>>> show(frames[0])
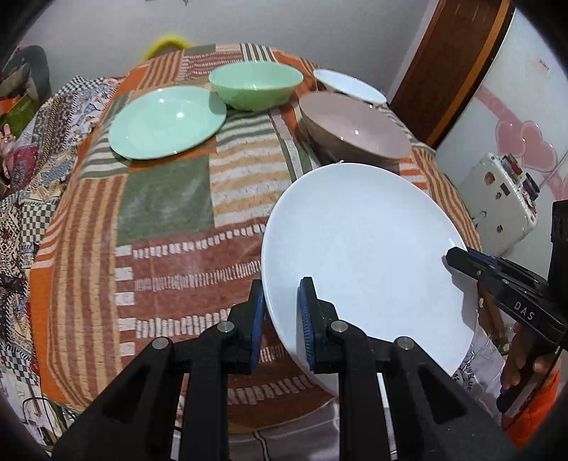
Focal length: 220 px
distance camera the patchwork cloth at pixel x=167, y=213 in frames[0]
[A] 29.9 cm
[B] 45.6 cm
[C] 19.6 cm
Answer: [C] 19.6 cm
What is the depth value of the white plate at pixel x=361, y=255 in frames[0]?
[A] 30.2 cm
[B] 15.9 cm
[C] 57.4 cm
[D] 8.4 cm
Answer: [B] 15.9 cm
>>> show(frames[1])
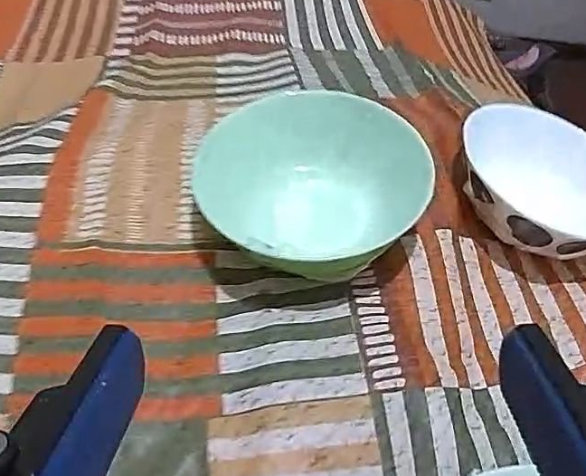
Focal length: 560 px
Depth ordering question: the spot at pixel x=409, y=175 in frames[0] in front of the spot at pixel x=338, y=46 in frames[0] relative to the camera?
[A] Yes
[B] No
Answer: [A] Yes
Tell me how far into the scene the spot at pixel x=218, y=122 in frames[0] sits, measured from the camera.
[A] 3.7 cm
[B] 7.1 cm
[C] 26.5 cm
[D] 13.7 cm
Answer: [C] 26.5 cm
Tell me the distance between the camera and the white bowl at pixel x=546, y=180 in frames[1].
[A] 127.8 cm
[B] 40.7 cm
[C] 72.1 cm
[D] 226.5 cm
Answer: [B] 40.7 cm
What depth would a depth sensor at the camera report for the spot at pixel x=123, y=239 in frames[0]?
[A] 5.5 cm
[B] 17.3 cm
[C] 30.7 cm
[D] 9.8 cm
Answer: [B] 17.3 cm
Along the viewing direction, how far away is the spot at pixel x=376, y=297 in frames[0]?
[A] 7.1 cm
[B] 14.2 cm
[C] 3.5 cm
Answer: [B] 14.2 cm
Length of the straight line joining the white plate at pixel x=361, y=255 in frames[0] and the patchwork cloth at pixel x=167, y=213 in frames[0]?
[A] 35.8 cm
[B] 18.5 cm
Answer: [B] 18.5 cm
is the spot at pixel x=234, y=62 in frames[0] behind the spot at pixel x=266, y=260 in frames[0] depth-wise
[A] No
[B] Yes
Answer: [B] Yes
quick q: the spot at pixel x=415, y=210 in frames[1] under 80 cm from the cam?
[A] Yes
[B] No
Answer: [A] Yes
